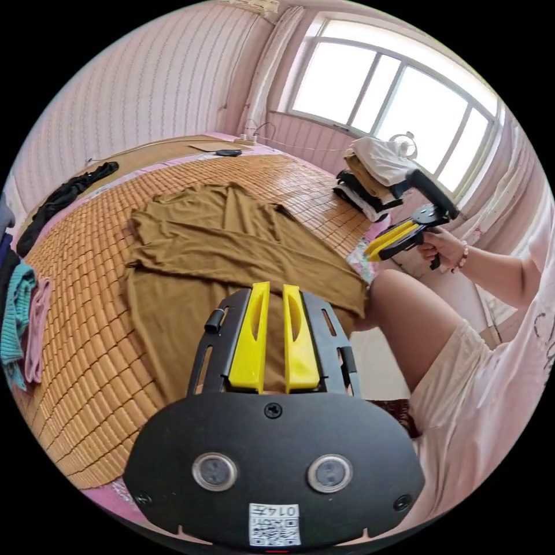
The 3D distance between point [321, 188] and point [210, 217] comes to 57 cm.
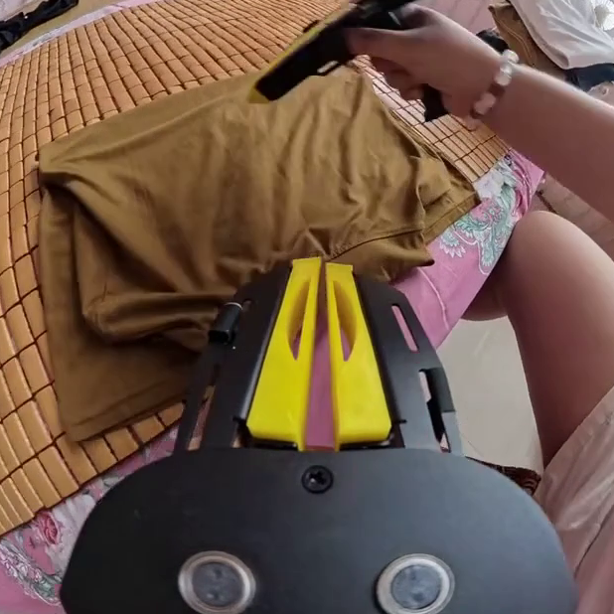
The 3D distance between point [269, 362] and point [90, 166] comes to 29 cm.
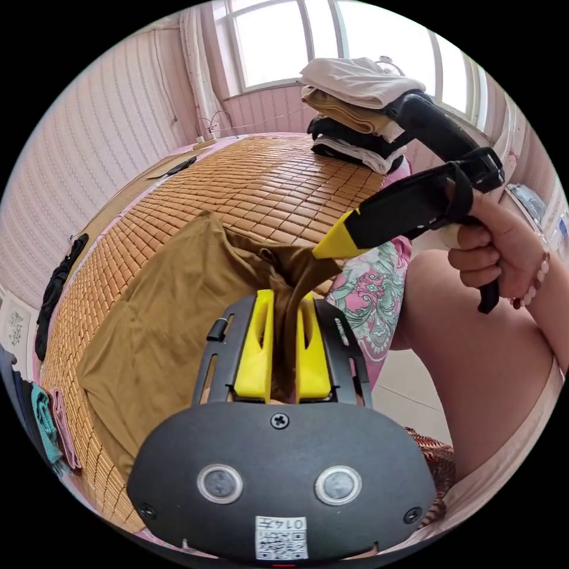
The 3D distance between point [150, 262] and point [169, 186] comes to 48 cm.
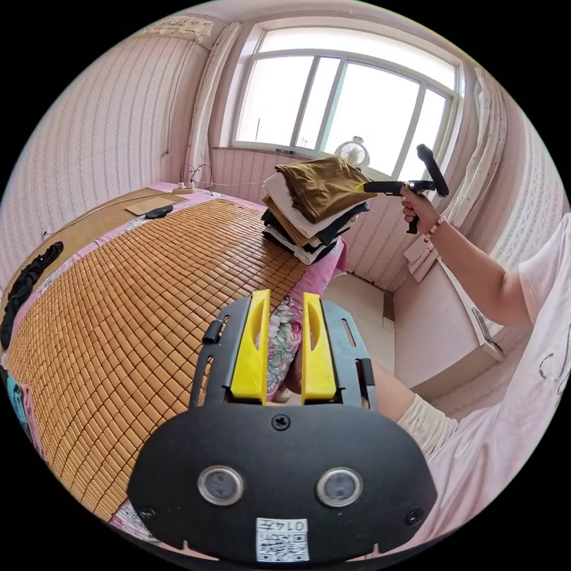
The 3D distance between point [392, 291] and point [377, 331] comes to 57 cm.
